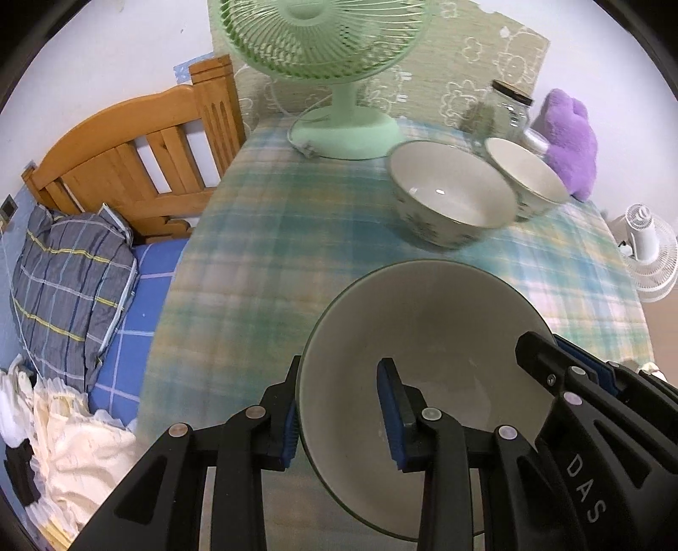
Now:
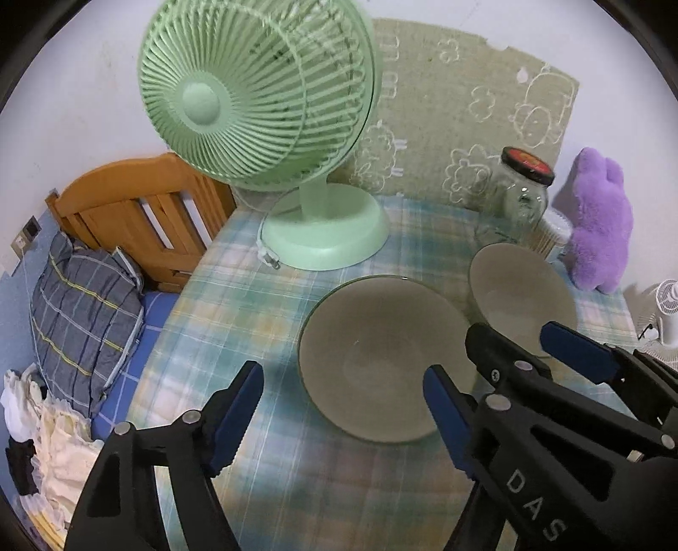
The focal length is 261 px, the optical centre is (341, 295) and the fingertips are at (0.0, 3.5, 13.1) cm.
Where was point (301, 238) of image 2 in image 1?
[333, 137]
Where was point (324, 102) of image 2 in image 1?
[400, 17]
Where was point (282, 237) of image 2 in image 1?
[316, 135]
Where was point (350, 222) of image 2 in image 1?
[375, 128]
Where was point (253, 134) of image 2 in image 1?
[344, 28]
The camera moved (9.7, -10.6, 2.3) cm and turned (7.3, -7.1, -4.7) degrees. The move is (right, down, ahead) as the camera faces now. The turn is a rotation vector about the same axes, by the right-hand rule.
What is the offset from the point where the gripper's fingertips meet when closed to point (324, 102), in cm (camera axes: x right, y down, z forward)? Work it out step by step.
In image 1: (400, 17)
Lens distortion: too large to triangulate
Depth by eye ≈ 12.4 cm
Right of the camera ≈ -1.0 cm
Down from the camera ≈ -11.5 cm
Offset = (right, down, depth) - fingertips = (-1.0, -11.5, 12.4) - (0.0, 3.5, 13.1) = (-1.0, -15.0, -0.7) cm
Would closing now pinch that exact spot? no
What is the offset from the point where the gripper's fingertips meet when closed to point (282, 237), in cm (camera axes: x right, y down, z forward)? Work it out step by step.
In image 1: (316, 135)
Lens distortion: large, but it mostly cancels out here
Corrected for the turn = (316, 135) rotated by (-7.3, 7.1, 4.7) degrees = (360, 178)
Disparity in x = 360 - 282 = 78 px
Pixels from centre = 360 - 341 = 19 px
Depth = (focal length × move right - pixels from centre × move ahead) / disparity = (261 × 9.7 - 19 × 2.3) / 78 = (2531.7 - 43.7) / 78 = 2488 / 78 = 31.9 cm
Right of the camera ≈ -7.5 cm
Down from the camera ≈ -7.5 cm
Offset = (right, down, depth) - fingertips = (-7.5, -7.5, 31.9) - (0.0, 3.5, 13.1) = (-7.5, -11.0, 18.8) cm
Would closing now pinch that exact spot? no
